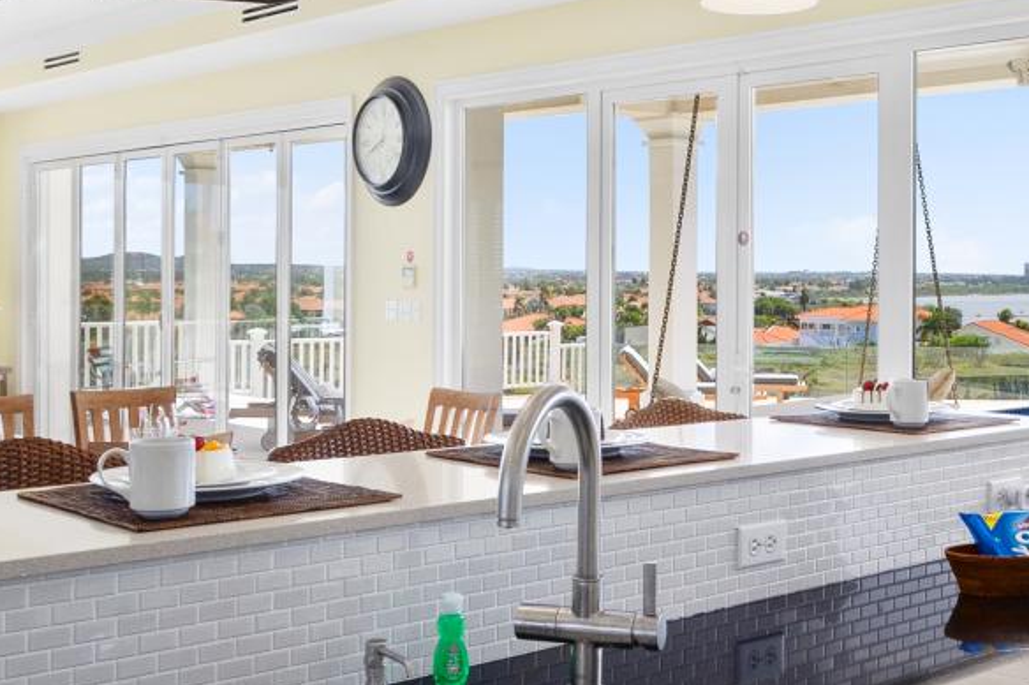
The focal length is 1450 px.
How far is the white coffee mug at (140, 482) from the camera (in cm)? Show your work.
Edges: (94, 478), (196, 478)
True size ~ 12.8 cm
Apparent size = 196 - 94 = 102 px
Depth = focal length * true size / apparent size = 1450 * 12.8 / 102 = 182.0 cm
